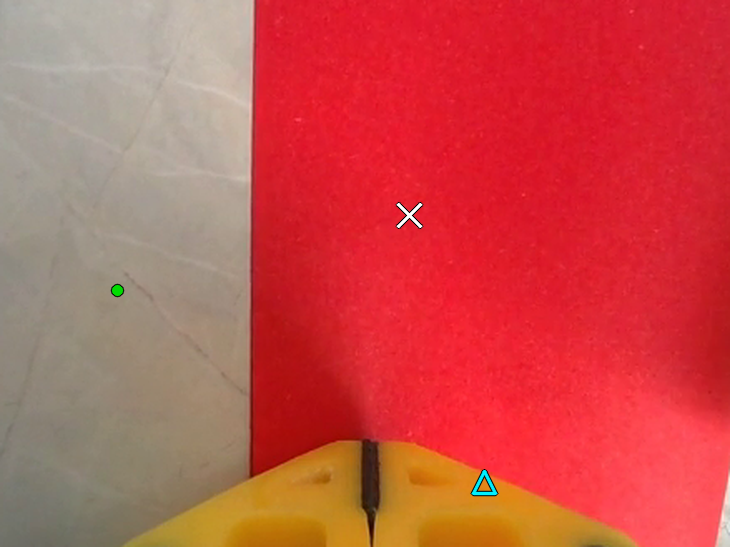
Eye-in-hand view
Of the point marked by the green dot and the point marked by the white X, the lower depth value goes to the point marked by the green dot.
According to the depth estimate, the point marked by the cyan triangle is 7.8 centimeters from the camera.
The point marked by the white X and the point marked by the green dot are 4.0 centimeters apart.
